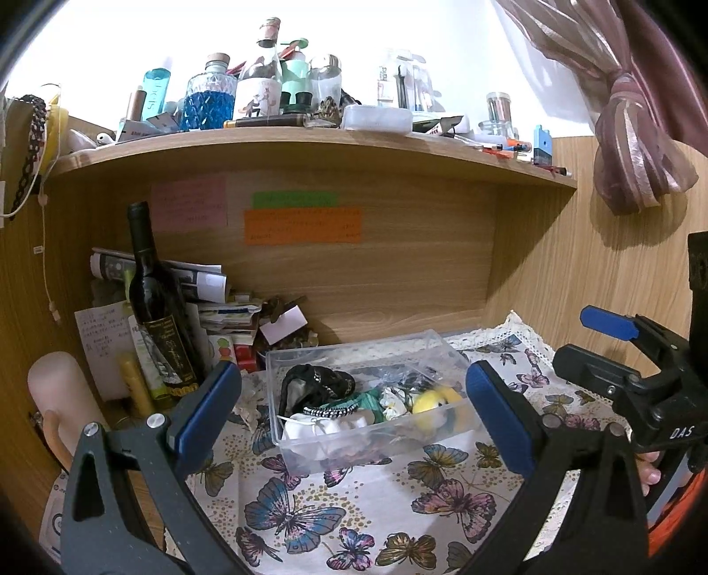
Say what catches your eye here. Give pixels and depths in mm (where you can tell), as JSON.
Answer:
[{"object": "white cloth", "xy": [323, 427], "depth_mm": 235}, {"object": "clear plastic box", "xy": [310, 456]}, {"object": "curtain", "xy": [633, 146]}, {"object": "cream mug", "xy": [60, 398]}, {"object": "dark wine bottle", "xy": [159, 310], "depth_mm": 247}, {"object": "yellow plush toy", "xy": [436, 400], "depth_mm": 287}]

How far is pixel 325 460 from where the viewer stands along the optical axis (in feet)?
0.769

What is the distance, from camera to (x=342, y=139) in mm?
223

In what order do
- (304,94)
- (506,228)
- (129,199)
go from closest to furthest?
(304,94)
(129,199)
(506,228)

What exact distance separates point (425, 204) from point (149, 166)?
461 mm

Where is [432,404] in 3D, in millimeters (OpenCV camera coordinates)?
(90, 135, 280)

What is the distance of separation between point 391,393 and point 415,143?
0.285m

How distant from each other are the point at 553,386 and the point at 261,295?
54.7 centimetres

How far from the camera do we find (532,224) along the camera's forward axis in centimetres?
43.9

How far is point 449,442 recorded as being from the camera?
28.3cm

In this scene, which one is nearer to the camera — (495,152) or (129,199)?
(495,152)

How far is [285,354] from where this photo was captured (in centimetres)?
35.4

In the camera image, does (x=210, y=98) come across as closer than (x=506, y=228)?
Yes

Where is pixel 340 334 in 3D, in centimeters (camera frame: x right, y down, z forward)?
(-2.6, 9.5, 52.7)

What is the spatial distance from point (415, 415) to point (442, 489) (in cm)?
9.7

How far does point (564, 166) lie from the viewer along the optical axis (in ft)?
1.102

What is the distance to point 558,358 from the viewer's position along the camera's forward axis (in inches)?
4.24

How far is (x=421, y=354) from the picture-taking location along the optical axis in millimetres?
448
